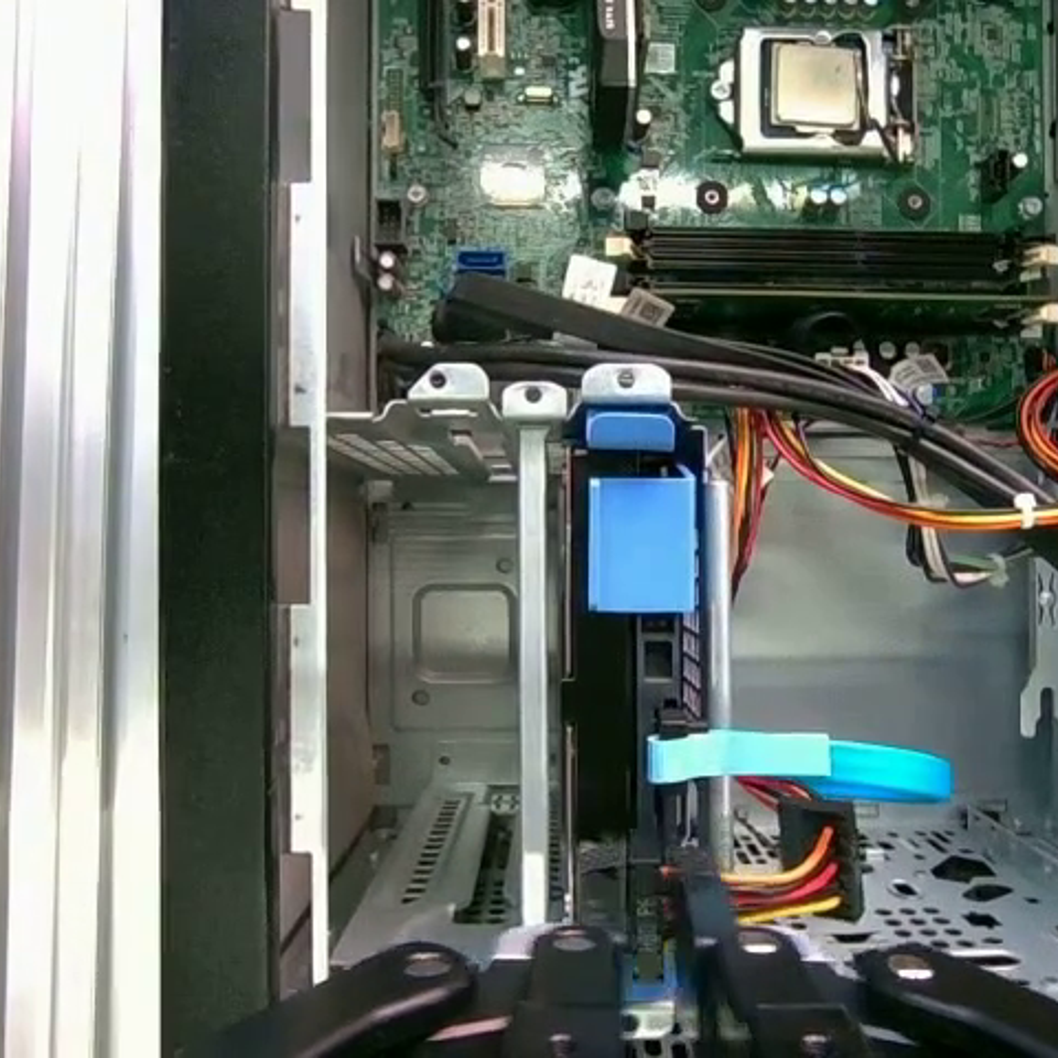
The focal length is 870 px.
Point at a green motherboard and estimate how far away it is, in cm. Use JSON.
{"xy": [492, 164], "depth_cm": 31.1}
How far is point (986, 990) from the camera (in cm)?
9.9
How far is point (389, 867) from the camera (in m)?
0.235
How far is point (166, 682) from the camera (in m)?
0.148
